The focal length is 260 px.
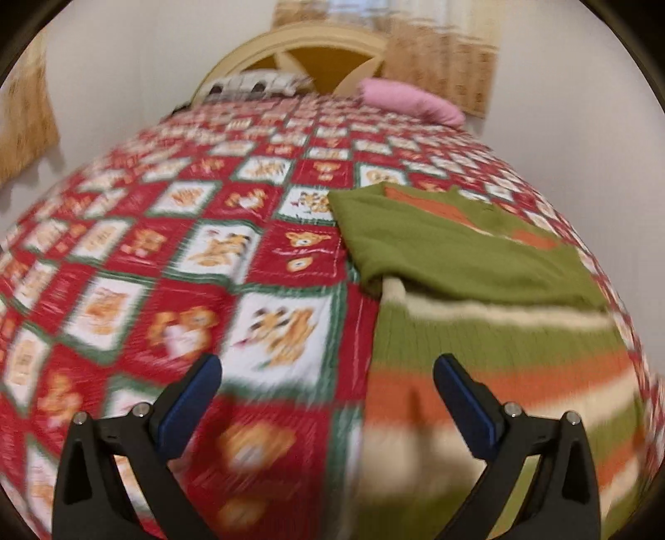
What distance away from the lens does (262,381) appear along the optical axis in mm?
141

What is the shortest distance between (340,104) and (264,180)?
0.919 meters

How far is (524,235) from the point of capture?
31.4 centimetres

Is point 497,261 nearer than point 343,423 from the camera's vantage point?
No

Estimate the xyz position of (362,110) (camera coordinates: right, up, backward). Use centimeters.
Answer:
(15.9, 73.8, -89.8)

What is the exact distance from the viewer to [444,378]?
0.304 ft

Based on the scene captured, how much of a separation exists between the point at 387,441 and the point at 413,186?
14.12 inches

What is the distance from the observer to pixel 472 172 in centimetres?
50.9

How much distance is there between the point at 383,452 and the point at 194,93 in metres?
2.042

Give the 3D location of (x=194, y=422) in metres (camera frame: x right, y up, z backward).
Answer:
(-0.048, -0.052, -0.075)

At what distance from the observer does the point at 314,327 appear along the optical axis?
6.69 inches

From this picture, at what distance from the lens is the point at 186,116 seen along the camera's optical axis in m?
0.769

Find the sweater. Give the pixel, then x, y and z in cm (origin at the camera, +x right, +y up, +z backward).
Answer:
(499, 332), at (14.1, -4.0, -16.8)

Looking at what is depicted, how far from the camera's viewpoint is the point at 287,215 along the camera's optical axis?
10.91 inches

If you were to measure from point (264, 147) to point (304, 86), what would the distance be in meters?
1.212

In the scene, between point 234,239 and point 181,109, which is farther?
point 181,109

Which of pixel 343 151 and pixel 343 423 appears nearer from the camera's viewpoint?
pixel 343 423

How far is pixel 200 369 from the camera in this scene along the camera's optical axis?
0.089m
